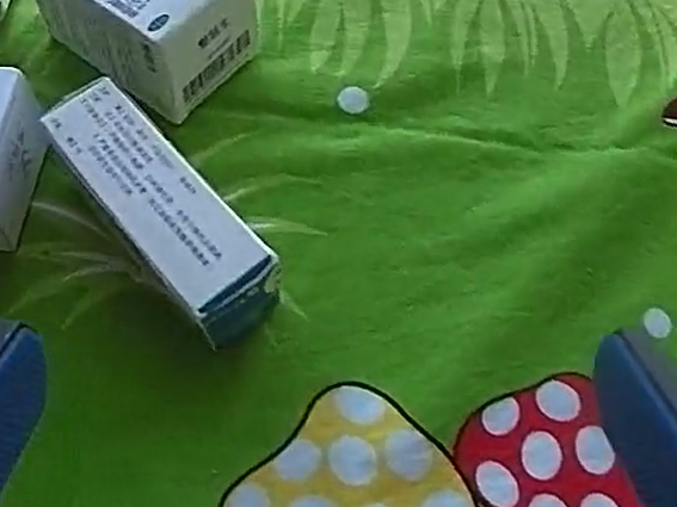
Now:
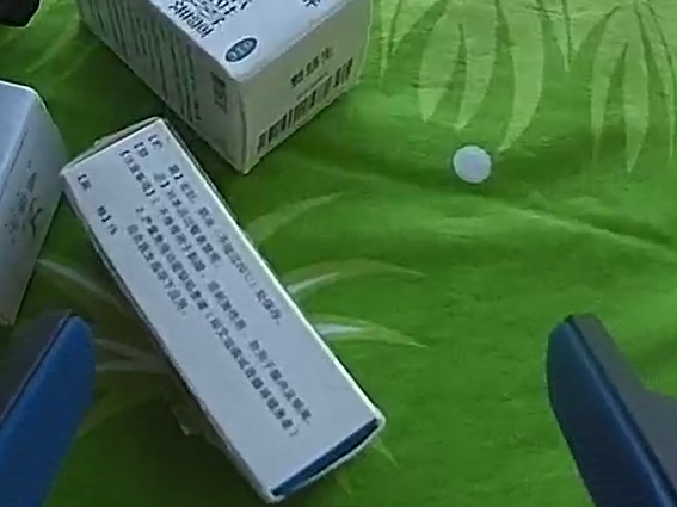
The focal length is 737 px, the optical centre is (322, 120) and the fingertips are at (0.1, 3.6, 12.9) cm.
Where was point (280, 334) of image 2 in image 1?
[198, 204]
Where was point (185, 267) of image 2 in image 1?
[129, 168]
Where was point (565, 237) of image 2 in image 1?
[435, 146]
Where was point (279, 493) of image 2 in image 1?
[222, 344]
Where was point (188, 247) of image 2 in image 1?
[130, 155]
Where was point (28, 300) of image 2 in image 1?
[25, 229]
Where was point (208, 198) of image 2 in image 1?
[143, 123]
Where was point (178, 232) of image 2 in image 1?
[123, 146]
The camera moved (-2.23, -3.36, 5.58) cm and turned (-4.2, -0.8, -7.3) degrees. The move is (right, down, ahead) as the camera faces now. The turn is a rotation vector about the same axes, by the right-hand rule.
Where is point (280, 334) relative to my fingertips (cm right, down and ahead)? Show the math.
Match in image 1: (198, 204)
Lens distortion: small
Without the rotation = (198, 204) rotated by (4.2, 0.8, 7.3) degrees = (203, 134)
Disparity in y = 134 - 334 = -200 px
Pixels from centre = 134 - 120 = 14 px
Depth = (focal length × move down - pixels from centre × move ahead) / disparity = (737 × (-3.36) - 14 × 5.58) / (-200) = (-2476.32 - 78.12) / (-200) = -2554.44 / (-200) = 12.8 cm
Right of the camera = (x - centre x) × depth / focal length = (280 - 322) × 12.8 / 737 = -0.7 cm
Down from the camera = (y - centre y) × depth / focal length = (334 - 120) × 12.8 / 737 = 3.7 cm
Offset = (right, down, depth) - fingertips = (-0.7, 3.7, 12.8) - (0.1, 3.6, 12.9) = (-0.8, 0.1, -0.1) cm
Would closing now pinch that exact spot? yes
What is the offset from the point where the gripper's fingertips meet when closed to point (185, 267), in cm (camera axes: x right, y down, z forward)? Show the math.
Match in image 1: (129, 168)
Lens distortion: small
Without the rotation = (129, 168) rotated by (4.2, 0.8, 7.3) degrees = (139, 90)
Disparity in y = 90 - 267 = -177 px
Pixels from centre = 90 - 120 = -30 px
Depth = (focal length × move down - pixels from centre × move ahead) / disparity = (737 × (-3.36) - (-30) × 5.58) / (-177) = (-2476.32 - (-167.4)) / (-177) = -2308.92 / (-177) = 13.0 cm
Right of the camera = (x - centre x) × depth / focal length = (185 - 322) × 13.0 / 737 = -2.4 cm
Down from the camera = (y - centre y) × depth / focal length = (267 - 120) × 13.0 / 737 = 2.6 cm
Offset = (right, down, depth) - fingertips = (-2.4, 2.6, 13.0) - (0.1, 3.6, 12.9) = (-2.5, -1.0, 0.1) cm
Would closing now pinch that exact spot? maybe
